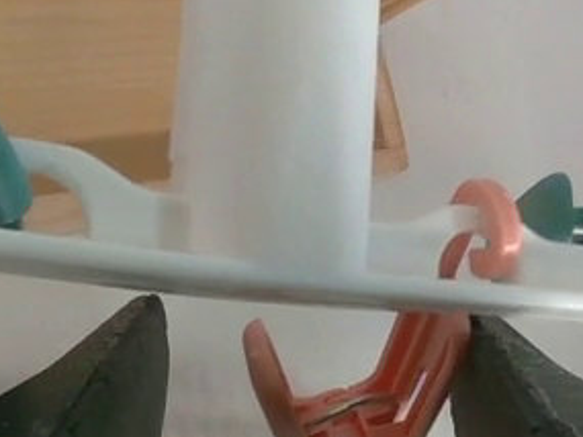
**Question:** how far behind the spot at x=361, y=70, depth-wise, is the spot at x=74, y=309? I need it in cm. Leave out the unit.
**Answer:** 41.3

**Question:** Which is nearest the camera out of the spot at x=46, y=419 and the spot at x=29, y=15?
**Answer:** spot at x=46, y=419

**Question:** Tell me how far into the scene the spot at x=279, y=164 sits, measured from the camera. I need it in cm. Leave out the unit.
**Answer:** 10.7

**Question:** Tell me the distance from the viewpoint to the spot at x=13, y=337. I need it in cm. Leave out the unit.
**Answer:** 50.4

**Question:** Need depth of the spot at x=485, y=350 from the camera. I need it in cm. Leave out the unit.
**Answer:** 12.0

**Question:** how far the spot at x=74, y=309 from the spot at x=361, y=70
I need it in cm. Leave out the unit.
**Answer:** 44.0

